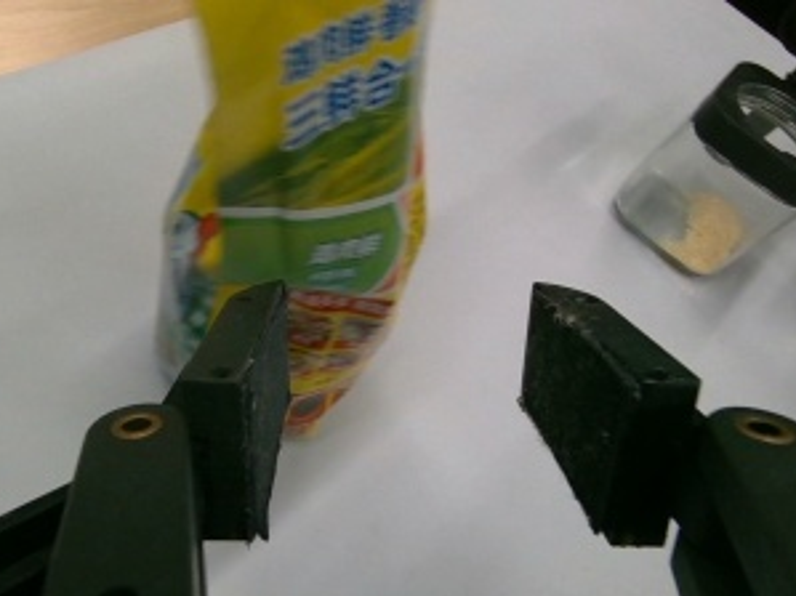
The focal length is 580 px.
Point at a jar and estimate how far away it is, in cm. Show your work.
Location: (741, 171)
Endpoints: (684, 126), (783, 222)
Apparent size = sqrt((783 - 684)**2 + (222 - 126)**2) = 138 px
Real size ~ 6.8 cm
Depth = focal length * real size / apparent size = 580 * 6.8 / 138 = 28.6 cm
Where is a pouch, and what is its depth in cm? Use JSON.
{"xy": [312, 200], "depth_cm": 13.4}
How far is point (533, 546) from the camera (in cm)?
22.9
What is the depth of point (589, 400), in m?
0.083
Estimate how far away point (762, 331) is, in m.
0.329
